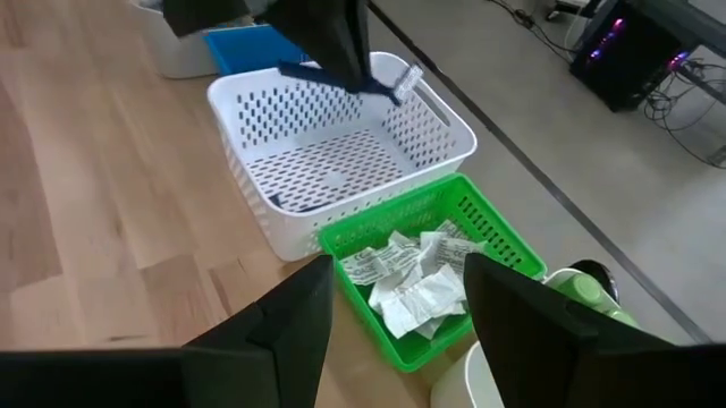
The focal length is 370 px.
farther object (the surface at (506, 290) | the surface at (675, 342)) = surface at (675, 342)
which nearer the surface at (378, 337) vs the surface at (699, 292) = surface at (378, 337)
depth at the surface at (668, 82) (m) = 2.41
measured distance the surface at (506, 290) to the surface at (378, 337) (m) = 0.17
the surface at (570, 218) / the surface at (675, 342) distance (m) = 0.62
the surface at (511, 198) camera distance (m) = 1.71
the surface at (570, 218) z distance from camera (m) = 1.72
